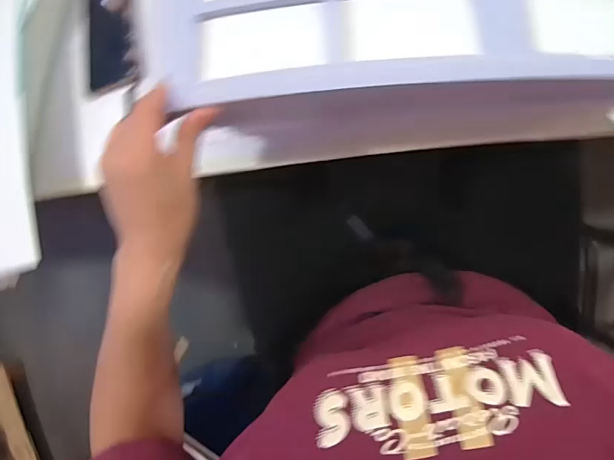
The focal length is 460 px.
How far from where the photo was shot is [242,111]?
0.432 m

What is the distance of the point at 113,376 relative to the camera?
0.330m

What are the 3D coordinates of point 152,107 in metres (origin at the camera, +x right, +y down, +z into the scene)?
(-0.114, -0.087, 0.309)

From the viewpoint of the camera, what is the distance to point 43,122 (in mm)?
492

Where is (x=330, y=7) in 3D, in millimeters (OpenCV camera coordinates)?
(16, -159, 297)

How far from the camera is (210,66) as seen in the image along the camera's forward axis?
0.326m

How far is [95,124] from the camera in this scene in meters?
0.487

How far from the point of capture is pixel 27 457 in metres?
1.424

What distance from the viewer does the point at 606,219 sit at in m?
1.023

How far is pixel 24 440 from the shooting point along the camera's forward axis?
142.1 cm

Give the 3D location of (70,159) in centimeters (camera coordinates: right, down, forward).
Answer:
(-29.2, -8.0, 49.8)

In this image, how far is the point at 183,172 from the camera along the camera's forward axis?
0.308 meters
